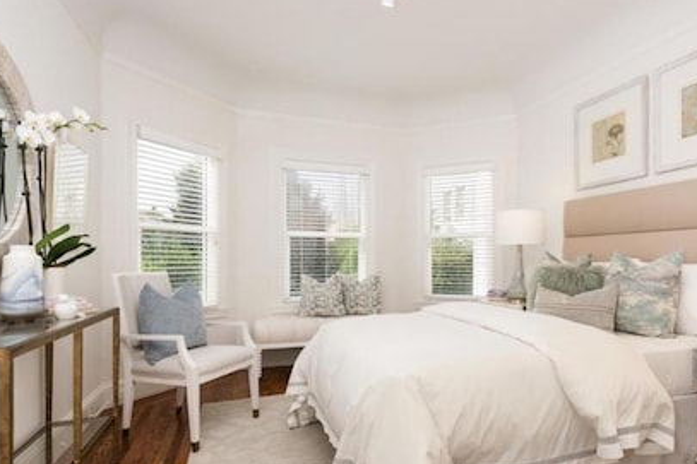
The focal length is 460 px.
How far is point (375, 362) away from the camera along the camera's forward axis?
179 cm

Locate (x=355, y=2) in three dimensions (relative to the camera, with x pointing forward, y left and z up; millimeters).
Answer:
(3314, -77, 1534)

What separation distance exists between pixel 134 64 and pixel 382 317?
2.71m

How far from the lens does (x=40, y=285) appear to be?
2066 millimetres

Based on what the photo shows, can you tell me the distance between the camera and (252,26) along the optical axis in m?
3.73

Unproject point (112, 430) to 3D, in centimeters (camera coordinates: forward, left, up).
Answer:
(280, 134, -116)

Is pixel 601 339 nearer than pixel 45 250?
Yes

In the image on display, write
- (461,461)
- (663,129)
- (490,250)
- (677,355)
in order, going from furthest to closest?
1. (490,250)
2. (663,129)
3. (677,355)
4. (461,461)

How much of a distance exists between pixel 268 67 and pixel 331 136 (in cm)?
96

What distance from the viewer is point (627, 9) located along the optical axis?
3051 mm

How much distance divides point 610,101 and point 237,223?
345 centimetres

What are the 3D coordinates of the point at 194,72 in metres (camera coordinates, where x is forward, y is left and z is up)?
(4.27, 1.25, 1.31)

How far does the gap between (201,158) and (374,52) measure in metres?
1.78

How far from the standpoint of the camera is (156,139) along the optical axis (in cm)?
396

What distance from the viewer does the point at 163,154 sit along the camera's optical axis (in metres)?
4.08

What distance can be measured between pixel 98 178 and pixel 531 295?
10.3 feet

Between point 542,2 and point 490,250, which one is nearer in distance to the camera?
point 542,2

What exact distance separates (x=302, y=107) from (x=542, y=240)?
9.05ft

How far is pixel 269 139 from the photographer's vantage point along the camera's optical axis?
491 centimetres

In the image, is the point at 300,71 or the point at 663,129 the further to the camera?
the point at 300,71

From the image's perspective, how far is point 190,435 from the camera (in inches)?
106

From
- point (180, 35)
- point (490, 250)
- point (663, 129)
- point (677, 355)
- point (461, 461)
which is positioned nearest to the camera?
point (461, 461)

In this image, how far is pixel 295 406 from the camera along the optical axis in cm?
284
